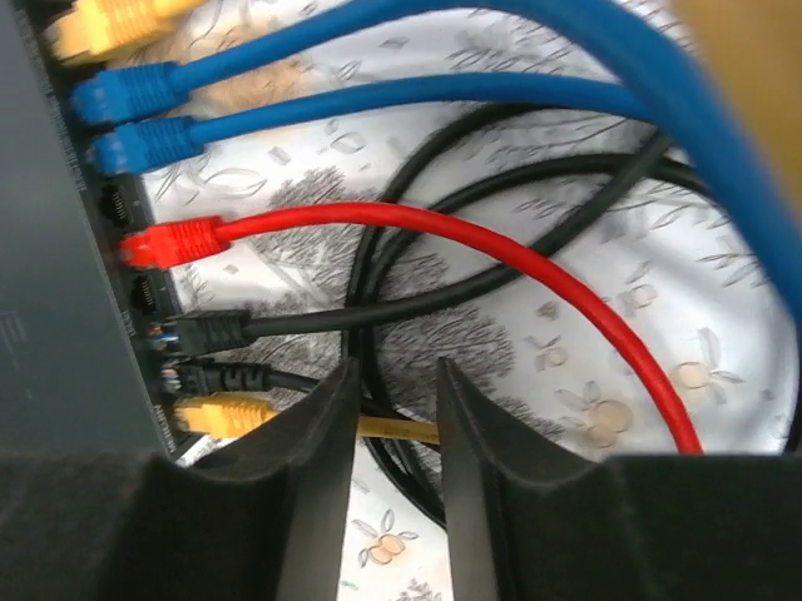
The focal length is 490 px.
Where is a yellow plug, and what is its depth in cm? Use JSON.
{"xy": [102, 30], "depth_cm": 12.8}
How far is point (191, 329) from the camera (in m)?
0.143
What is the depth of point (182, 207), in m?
0.159
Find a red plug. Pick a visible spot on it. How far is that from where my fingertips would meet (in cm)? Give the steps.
Where the fingertips would meet: at (396, 369), depth ≈ 14.9 cm
Red plug: at (168, 244), depth ≈ 14.1 cm
Forward = object depth - fingertip depth = 14.1 - 14.9 = -0.8 cm
Right of the fingertips ≈ -6.6 cm
Down from the fingertips ≈ -3.7 cm
Distance = sqrt(forward^2 + right^2 + down^2) = sqrt((-0.8)^2 + (-6.6)^2 + (-3.7)^2) = 7.6 cm
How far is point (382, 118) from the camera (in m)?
0.132
